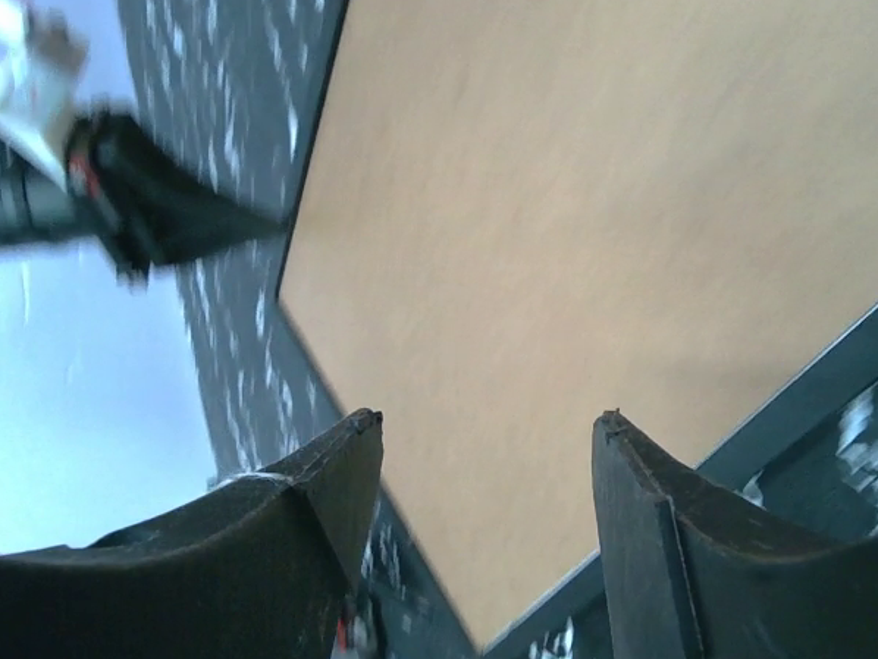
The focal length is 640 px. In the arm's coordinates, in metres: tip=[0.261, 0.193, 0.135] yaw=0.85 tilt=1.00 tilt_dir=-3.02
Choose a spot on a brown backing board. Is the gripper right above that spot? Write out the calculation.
Brown backing board: at (636, 176)
Spot straight below the gripper: (735, 339)
Error right in the picture ≈ -0.044 m
Error up in the picture ≈ 0.055 m
Picture right, in the arm's axes = (cos(yaw), sin(yaw)) = (cos(0.85), sin(0.85)) = (0.660, 0.751)
Picture up, in the arm's axes = (-sin(yaw), cos(yaw)) = (-0.751, 0.660)
Move = error right * picture right + error up * picture up = -0.044 * (0.660, 0.751) + 0.055 * (-0.751, 0.660) = (-0.070, 0.003) m
New position = tip + move = (0.261, 0.193) + (-0.070, 0.003) = (0.191, 0.196) m
Distance to move = sqrt((-0.070)^2 + 0.003^2) = 0.070 m
Lined up (within 0.02 m)? 0.070 >= 0.02, so no
